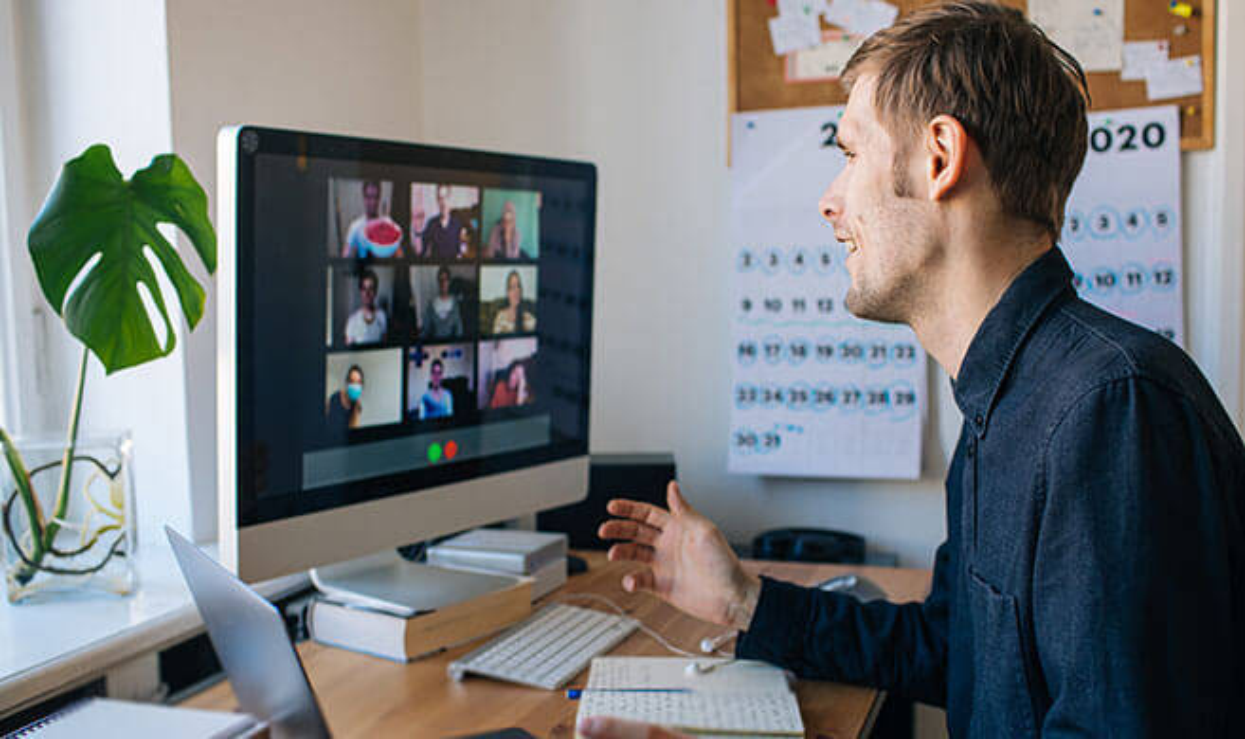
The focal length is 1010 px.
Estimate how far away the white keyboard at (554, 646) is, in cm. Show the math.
Endpoints: (448, 671), (637, 624)
Actual size ~ 25.3 cm
Size in the image = sqrt((637 - 448)**2 + (671 - 624)**2) = 195 px
Distance = focal length * actual size / size in the image = 1010 * 25.3 / 195 = 131.0 cm
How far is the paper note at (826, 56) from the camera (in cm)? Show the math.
Endpoints: (785, 57), (852, 53)
Actual size ~ 13.0 cm
Size in the image = sqrt((852 - 785)**2 + (57 - 53)**2) = 67 px
Distance = focal length * actual size / size in the image = 1010 * 13.0 / 67 = 196.0 cm
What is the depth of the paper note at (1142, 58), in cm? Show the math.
Endpoints: (1122, 59), (1168, 59)
Actual size ~ 8.2 cm
Size in the image = 1168 - 1122 = 46 px
Distance = focal length * actual size / size in the image = 1010 * 8.2 / 46 = 180.0 cm
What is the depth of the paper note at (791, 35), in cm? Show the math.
Endpoints: (770, 34), (820, 34)
Actual size ~ 9.7 cm
Size in the image = 820 - 770 = 50 px
Distance = focal length * actual size / size in the image = 1010 * 9.7 / 50 = 195.9 cm
